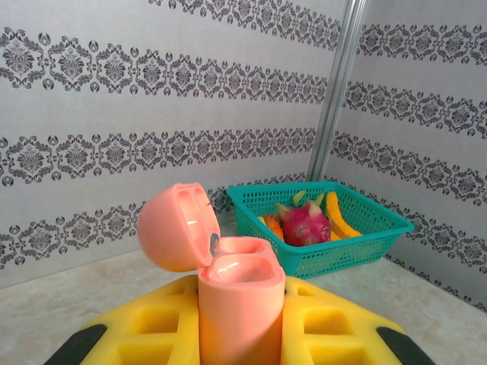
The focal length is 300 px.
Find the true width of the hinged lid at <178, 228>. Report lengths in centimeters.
roughly 2.4 cm

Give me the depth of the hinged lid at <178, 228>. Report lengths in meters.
roughly 0.076 m

